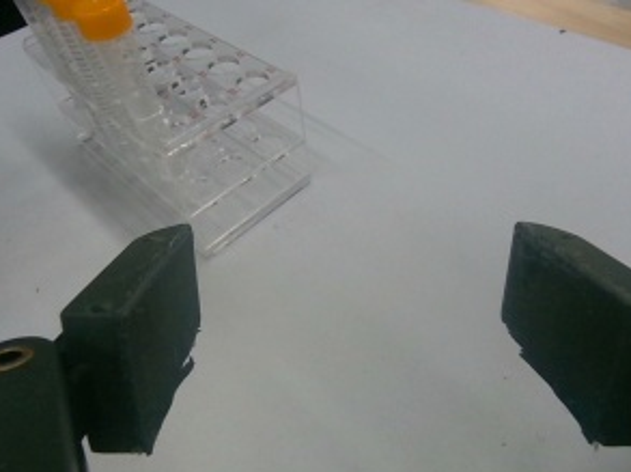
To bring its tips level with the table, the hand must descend 105 millimetres.
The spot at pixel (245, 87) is 68 millimetres above the table.
